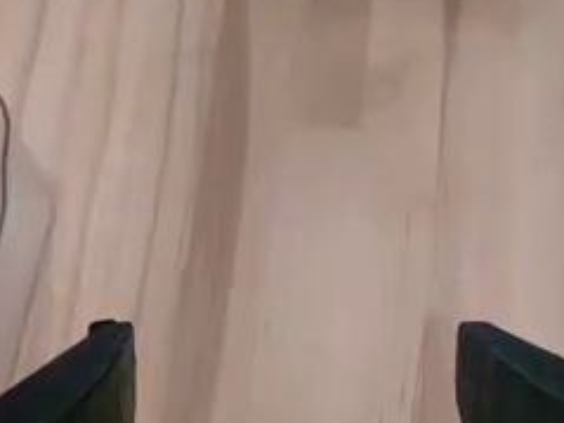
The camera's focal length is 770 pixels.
Checking: how far is pixel (260,419) from my camera right now?
Answer: ~16.4in
How far away does pixel (510,192) sit from the point where this was shot?
Answer: ~17.7in
Pixel (171,126) — depth?
Answer: ~18.3in
